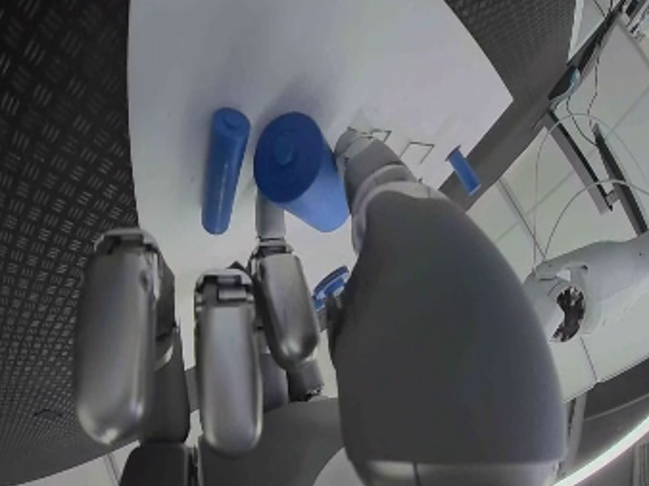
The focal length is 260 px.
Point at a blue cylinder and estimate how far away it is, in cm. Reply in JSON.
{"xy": [231, 127], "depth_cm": 8.1}
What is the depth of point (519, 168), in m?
1.28
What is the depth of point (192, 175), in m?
0.10
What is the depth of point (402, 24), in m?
0.10
